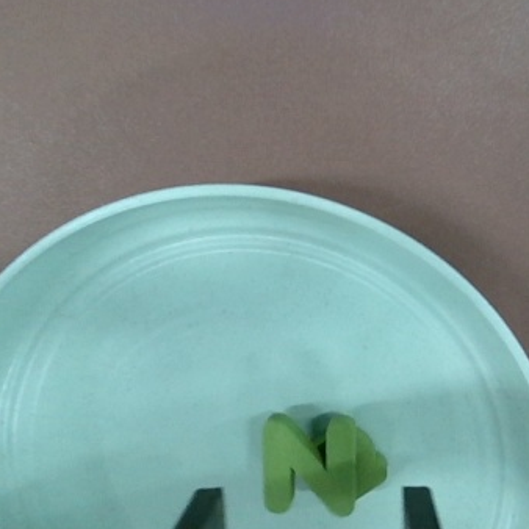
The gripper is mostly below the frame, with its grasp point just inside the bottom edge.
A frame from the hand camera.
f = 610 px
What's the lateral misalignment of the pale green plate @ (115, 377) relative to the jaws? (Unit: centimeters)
The lateral move that lines the hand up with the pale green plate @ (115, 377) is 6.8 centimeters left.

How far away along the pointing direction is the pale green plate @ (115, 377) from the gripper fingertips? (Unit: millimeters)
The pale green plate @ (115, 377) lies ahead of the gripper tips, along the gripper axis, by 41 millimeters.

